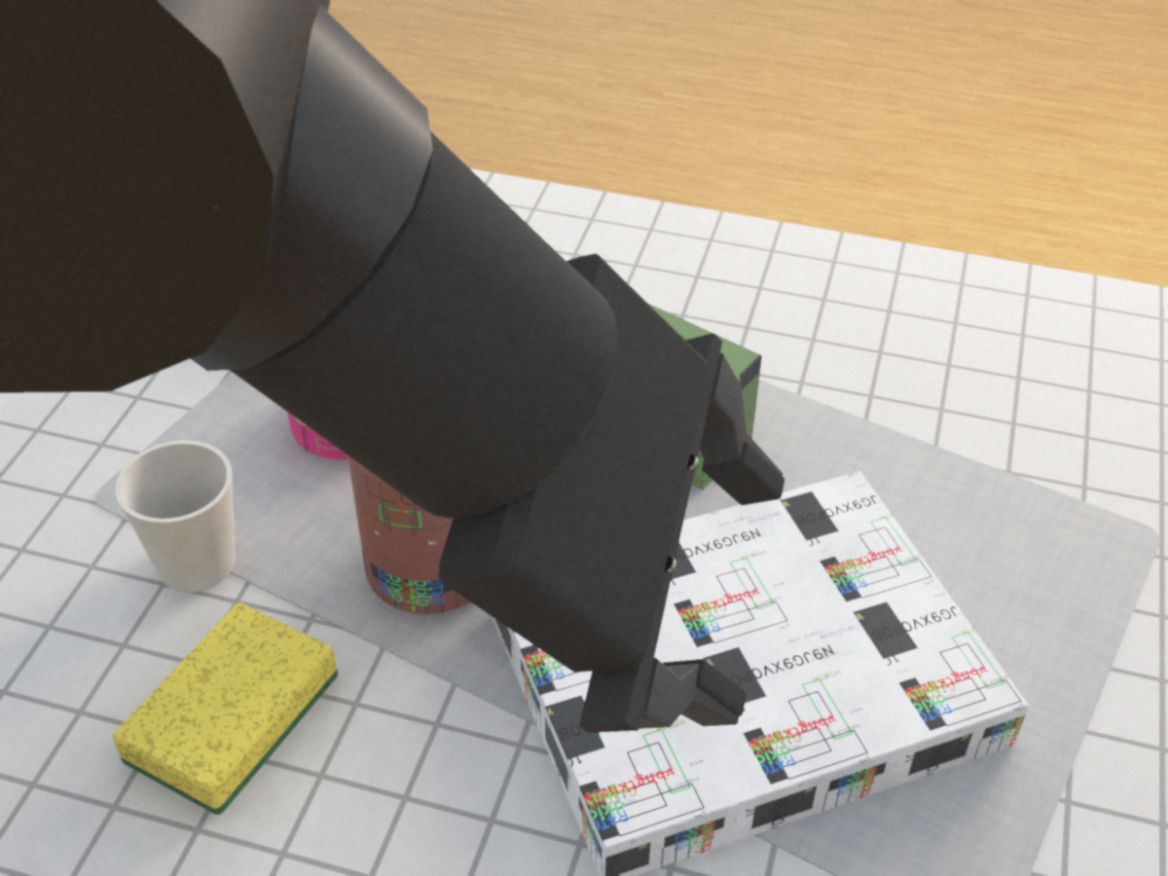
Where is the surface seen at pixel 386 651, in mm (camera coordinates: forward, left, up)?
(887, 122, -132)

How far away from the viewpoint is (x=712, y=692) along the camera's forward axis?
0.414 m

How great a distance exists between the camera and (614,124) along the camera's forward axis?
8.414ft

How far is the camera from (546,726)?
32.21 inches

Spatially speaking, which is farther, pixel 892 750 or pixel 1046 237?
pixel 1046 237

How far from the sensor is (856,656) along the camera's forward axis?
835 millimetres

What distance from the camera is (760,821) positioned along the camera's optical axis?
787mm

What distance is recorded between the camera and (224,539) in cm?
90.0

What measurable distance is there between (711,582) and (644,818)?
0.169 meters

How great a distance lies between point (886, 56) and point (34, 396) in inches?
81.74

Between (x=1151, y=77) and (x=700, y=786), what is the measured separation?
7.664ft

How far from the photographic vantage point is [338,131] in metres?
0.294

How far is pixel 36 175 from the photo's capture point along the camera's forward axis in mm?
252

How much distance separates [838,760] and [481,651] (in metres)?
0.231

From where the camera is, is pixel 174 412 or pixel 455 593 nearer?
pixel 455 593

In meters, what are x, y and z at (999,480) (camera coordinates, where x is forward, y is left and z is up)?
(0.995, -0.288, -0.029)

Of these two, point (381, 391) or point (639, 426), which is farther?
point (639, 426)
